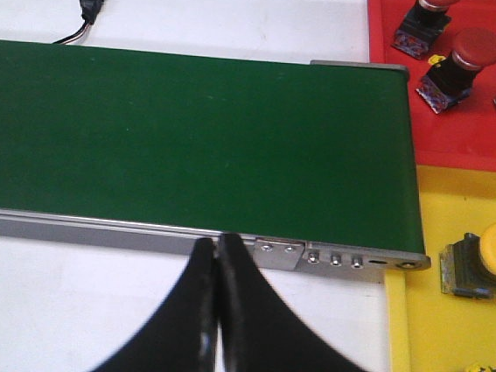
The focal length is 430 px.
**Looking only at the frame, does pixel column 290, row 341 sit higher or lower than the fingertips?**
lower

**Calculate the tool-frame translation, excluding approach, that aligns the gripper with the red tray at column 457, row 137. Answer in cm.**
22 cm right and 6 cm down

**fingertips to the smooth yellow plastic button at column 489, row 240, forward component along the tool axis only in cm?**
14 cm

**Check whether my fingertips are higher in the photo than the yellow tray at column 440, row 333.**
yes

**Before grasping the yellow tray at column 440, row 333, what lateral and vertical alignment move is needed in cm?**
16 cm right and 17 cm down

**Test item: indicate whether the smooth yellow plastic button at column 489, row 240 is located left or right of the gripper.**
right

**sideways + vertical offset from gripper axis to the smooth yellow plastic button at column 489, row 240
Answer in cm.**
17 cm right and 8 cm down

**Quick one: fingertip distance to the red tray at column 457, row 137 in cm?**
36 cm

